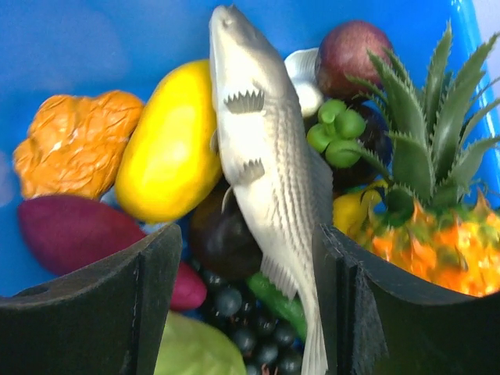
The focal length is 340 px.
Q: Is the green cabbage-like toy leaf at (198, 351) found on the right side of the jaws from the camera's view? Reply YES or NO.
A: NO
